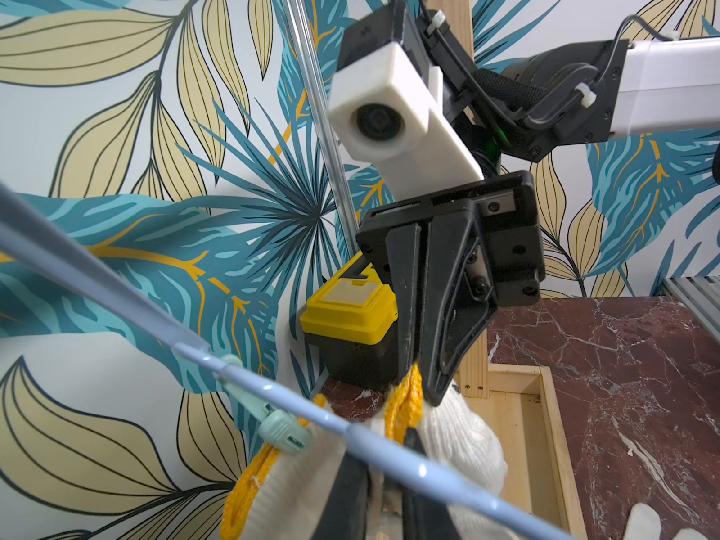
Depth estimate for point (x=571, y=132), please. Use m. -> Roughly 0.200 m from the viewpoint.
distance camera point (x=515, y=498)
Use m. -> Close to 0.374 m.
Need depth of point (x=633, y=24) from the camera. Use m. -> Estimated at 0.471 m.
At what distance from the camera does point (x=506, y=27) appear? Use m. -> Close to 0.535 m.
What's the distance to point (x=662, y=306) from the camera position? Use m. -> The depth is 0.572 m.
I'd like to know the distance between point (x=662, y=306) and point (x=81, y=45). Use m. -> roughly 0.990 m
Let me know the depth of point (x=81, y=45). Use m. -> About 0.344 m from the camera.
Please report the distance between the lens and point (x=76, y=154). Use m. -> Around 0.334 m.
